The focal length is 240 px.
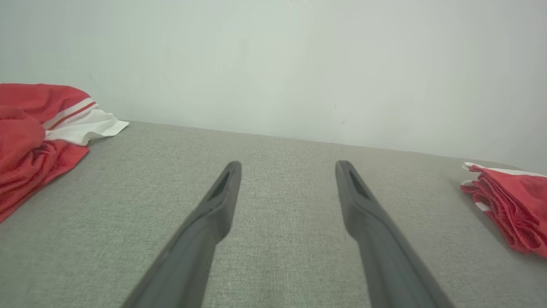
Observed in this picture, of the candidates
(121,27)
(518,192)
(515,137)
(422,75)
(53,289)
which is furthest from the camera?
(515,137)

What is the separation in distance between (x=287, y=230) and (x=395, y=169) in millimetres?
248

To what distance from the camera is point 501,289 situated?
20.2 centimetres

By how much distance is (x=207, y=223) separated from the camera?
7.6cm

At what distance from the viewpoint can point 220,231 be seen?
0.082 meters

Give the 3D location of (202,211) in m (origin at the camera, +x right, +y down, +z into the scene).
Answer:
(-0.023, 0.019, 0.078)

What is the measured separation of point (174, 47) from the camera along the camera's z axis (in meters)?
0.508

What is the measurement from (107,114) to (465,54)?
765 mm

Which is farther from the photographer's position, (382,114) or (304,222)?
(382,114)

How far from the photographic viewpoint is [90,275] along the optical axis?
0.570ft

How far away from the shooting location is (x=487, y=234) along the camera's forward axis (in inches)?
10.46

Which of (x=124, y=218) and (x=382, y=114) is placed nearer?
(x=124, y=218)

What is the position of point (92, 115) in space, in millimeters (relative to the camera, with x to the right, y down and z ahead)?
(-265, -57, 353)

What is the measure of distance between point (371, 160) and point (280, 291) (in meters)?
0.297

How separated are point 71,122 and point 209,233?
370 mm

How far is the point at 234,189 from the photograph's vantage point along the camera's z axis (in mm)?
94

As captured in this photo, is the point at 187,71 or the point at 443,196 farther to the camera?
the point at 187,71

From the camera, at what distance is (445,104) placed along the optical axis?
0.598 meters

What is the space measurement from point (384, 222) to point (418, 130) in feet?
2.205

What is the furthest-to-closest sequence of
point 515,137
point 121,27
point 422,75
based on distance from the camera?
1. point 515,137
2. point 422,75
3. point 121,27

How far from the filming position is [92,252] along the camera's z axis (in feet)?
0.621

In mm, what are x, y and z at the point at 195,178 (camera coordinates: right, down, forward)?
(-93, 29, 284)

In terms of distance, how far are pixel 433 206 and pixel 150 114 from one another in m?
0.595
